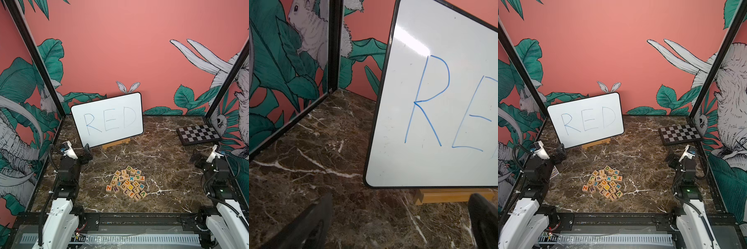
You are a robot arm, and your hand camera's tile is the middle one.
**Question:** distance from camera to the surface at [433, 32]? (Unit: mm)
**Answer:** 186 millimetres

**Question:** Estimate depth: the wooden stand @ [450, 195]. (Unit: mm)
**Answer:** 268 millimetres

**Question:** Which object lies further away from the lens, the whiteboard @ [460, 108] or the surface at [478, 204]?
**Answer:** the whiteboard @ [460, 108]

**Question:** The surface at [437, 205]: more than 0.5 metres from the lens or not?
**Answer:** no

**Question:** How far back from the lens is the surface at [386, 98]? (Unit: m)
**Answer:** 0.212 metres

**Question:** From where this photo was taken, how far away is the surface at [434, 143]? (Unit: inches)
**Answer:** 9.7 inches

